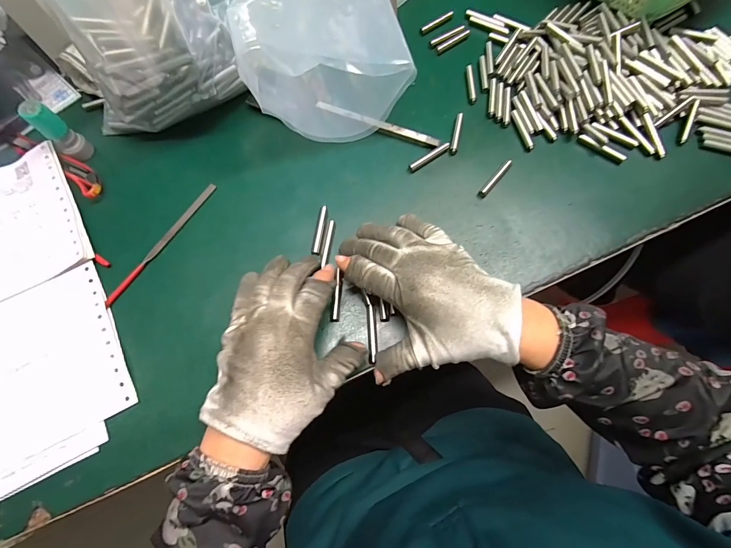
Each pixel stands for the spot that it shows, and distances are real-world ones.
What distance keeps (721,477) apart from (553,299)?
2.444ft

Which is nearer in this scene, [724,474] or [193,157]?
[724,474]

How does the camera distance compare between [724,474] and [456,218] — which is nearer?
[724,474]

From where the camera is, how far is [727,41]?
1.294 feet

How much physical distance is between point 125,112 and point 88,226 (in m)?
0.116

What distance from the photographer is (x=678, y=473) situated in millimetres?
236

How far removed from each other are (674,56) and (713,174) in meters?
0.134

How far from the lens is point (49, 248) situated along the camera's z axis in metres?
0.310

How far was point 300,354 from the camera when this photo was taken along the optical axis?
242 mm

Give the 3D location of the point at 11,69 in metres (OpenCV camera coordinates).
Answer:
(-0.394, -0.228, 0.380)

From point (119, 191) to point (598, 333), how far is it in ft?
1.440

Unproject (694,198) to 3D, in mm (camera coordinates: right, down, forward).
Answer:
(324, -75, 337)

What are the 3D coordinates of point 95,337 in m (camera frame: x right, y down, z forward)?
(-0.227, 0.053, 0.286)

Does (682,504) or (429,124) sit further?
(429,124)

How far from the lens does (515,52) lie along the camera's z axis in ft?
1.278

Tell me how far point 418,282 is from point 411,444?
0.246 m

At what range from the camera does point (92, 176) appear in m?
0.332

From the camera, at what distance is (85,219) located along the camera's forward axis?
1.071 ft

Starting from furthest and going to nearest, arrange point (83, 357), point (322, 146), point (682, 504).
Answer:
1. point (322, 146)
2. point (83, 357)
3. point (682, 504)

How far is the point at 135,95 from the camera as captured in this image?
30.7 cm

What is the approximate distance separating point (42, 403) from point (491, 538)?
1.146 feet

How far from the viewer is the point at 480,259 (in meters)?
0.313

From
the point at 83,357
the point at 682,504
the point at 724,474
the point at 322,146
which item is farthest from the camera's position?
the point at 322,146
